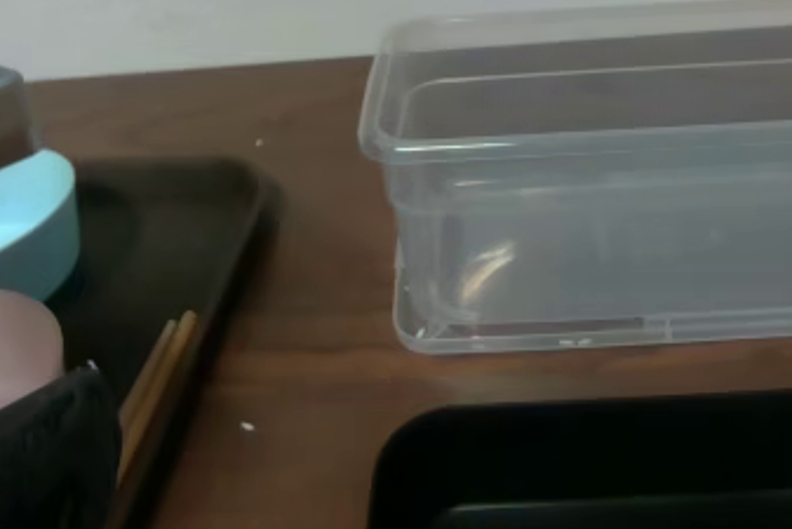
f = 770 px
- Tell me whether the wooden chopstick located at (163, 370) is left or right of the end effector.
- Relative to the gripper, the wooden chopstick located at (163, 370) is on the left.
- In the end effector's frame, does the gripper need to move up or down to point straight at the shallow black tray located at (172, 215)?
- In the gripper's frame, pointing straight at the shallow black tray located at (172, 215) requires the gripper to move down.
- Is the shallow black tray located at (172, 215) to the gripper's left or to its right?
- Relative to the gripper, the shallow black tray located at (172, 215) is on the left.
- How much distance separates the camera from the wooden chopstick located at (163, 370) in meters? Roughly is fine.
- In this image, the depth of the wooden chopstick located at (163, 370) is roughly 0.32 meters.
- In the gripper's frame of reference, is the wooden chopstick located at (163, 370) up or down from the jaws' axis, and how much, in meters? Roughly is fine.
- In the gripper's frame, the vertical correction needed to align with the wooden chopstick located at (163, 370) is 0.14 meters down.
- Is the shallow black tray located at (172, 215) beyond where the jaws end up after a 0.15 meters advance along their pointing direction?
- yes
